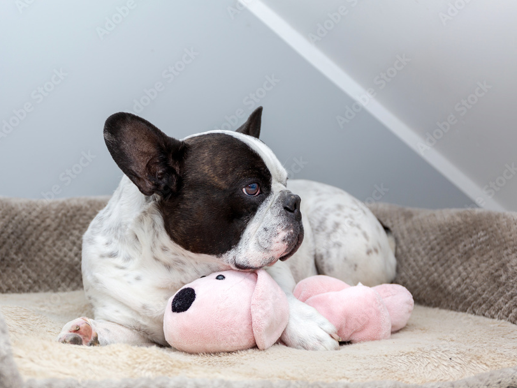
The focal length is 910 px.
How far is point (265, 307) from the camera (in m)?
1.08
